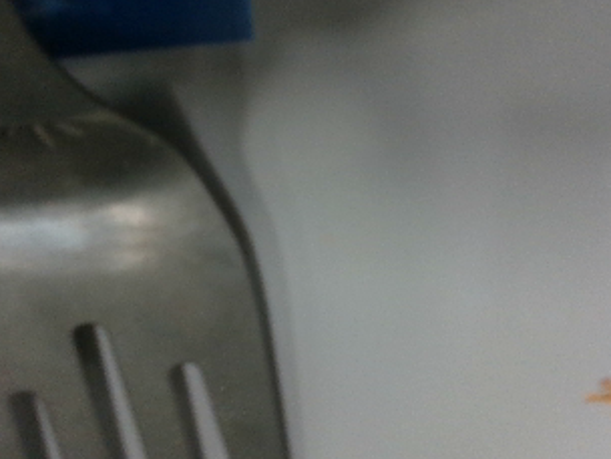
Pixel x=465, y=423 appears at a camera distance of 9 cm.
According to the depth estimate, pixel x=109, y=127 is 7 cm from the camera.
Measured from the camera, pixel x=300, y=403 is 9 cm away.
